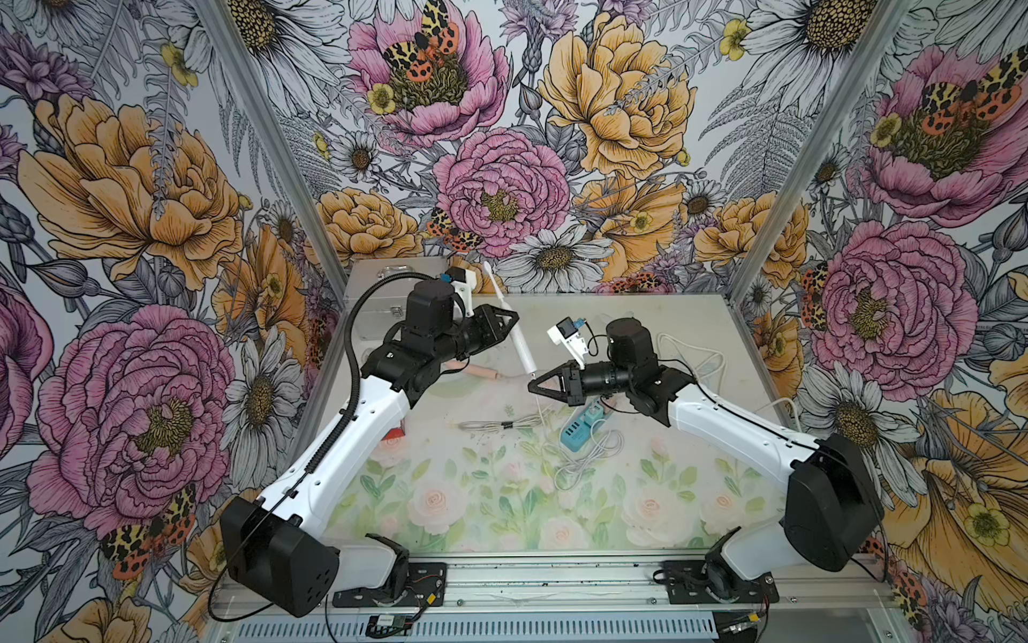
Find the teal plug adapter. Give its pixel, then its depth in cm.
(594, 414), 90.0 cm
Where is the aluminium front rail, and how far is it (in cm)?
(485, 590), 76.3 cm
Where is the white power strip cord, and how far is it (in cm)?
(715, 352), 109.2 cm
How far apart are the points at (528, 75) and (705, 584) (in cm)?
103.3
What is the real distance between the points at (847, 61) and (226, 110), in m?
1.206
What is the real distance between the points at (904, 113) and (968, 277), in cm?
32.0
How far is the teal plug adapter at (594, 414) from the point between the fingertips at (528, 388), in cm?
22.9
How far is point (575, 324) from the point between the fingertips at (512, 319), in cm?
11.9
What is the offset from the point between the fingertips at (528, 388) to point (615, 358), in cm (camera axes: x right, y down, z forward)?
14.1, -5.9, -7.7
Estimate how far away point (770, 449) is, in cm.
47.9
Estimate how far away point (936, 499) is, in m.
0.669
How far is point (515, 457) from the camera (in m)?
0.924
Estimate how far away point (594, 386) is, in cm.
68.9
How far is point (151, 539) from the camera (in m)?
0.617
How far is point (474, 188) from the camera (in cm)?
99.9
